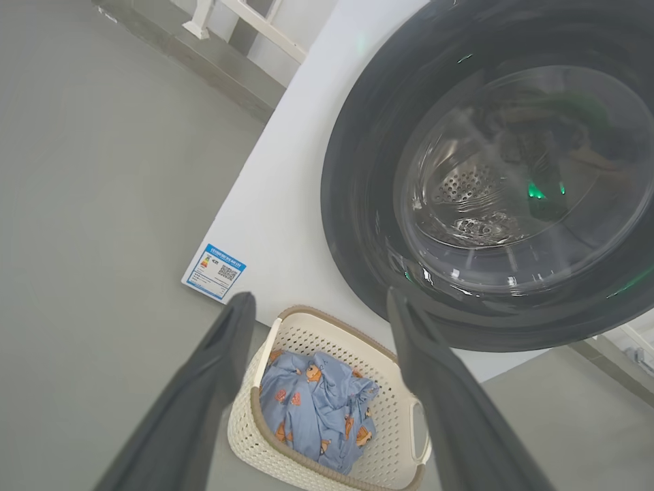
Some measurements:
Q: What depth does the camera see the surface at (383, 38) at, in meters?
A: 0.319
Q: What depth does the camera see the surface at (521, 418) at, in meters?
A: 0.897
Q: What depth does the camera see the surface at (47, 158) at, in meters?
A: 0.565
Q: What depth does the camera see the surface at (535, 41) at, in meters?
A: 0.294
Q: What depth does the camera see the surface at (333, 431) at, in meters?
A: 0.486
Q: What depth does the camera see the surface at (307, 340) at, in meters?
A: 0.558
